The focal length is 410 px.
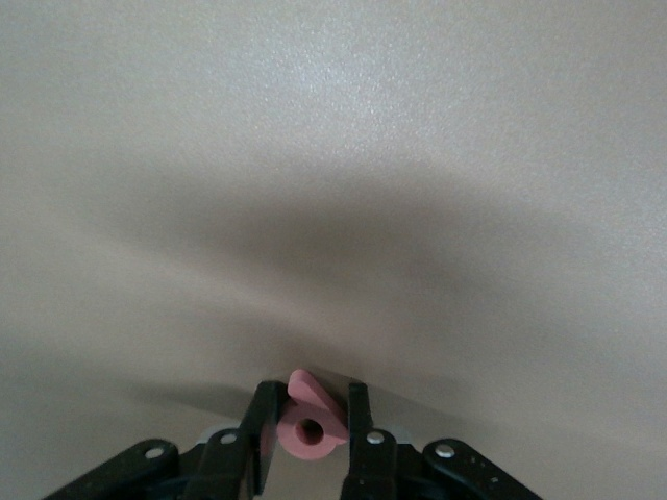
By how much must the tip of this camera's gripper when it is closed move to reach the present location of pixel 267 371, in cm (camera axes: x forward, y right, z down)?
(-0.9, -1.6, -1.7)

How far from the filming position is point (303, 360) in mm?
154

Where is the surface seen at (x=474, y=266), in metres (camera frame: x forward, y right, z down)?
(0.144, 0.049, 0.004)

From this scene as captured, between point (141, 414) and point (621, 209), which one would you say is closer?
point (621, 209)

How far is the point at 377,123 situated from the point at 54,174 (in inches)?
4.45

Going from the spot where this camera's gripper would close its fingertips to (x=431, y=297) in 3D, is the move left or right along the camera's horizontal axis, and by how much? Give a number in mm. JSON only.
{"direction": "right", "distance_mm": 45}

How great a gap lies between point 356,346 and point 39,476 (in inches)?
5.73

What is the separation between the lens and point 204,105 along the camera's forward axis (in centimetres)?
13.3

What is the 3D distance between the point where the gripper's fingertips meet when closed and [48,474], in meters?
0.11

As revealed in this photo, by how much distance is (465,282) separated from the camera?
0.15 metres

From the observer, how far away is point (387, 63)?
12.9 cm

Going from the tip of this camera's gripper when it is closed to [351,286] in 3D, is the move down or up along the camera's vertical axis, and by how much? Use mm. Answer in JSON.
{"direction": "up", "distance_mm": 50}

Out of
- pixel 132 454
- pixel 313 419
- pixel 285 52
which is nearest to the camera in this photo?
pixel 132 454

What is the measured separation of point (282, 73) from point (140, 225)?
73 millimetres

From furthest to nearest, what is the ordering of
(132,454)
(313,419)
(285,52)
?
(313,419)
(285,52)
(132,454)

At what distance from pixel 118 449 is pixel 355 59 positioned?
176 millimetres

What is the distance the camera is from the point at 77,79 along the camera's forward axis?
0.13 m

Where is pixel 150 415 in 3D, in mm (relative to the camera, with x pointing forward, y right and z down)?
(161, -75, 64)

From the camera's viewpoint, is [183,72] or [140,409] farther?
[140,409]

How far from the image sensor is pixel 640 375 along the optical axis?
15.2cm

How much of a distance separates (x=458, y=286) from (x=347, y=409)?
0.07 m

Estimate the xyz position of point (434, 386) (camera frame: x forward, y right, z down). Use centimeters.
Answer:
(15.5, 3.8, 5.1)

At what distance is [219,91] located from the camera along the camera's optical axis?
0.433 ft

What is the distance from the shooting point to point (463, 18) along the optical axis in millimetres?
126

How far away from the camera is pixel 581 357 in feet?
0.50

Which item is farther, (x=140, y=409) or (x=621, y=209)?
(x=140, y=409)

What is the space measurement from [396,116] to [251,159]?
5.1 centimetres
